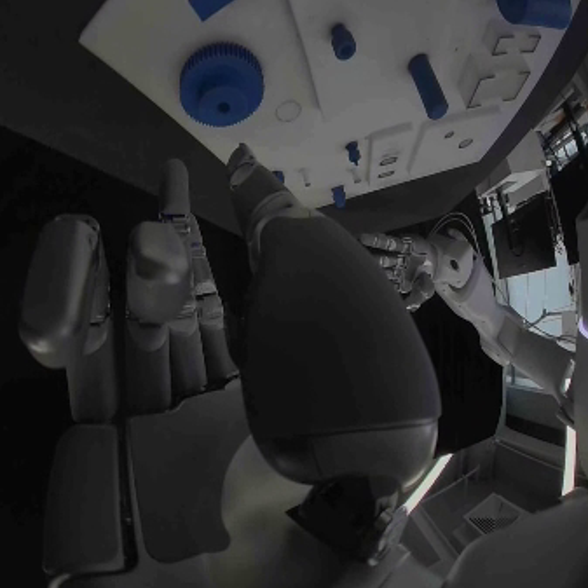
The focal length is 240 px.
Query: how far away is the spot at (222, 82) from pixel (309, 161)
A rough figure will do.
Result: roughly 164 millimetres
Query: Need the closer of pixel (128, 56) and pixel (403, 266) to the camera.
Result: Pixel (128, 56) is the nearer one.
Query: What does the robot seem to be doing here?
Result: It seems to be reaching toward a board of blue parts, perhaps for an assembly task.
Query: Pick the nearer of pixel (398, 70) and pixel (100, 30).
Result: Should be pixel (100, 30).
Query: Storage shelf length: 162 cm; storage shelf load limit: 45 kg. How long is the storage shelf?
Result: The storage shelf is 162 cm long.
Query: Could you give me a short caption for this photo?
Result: A robot's hand reaches toward a white board holding blue parts, with another robotic hand nearby.
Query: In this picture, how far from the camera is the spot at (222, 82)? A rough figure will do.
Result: Estimated at 115 millimetres.
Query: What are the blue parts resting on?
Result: They are on a white board with shapes and outlines on it.
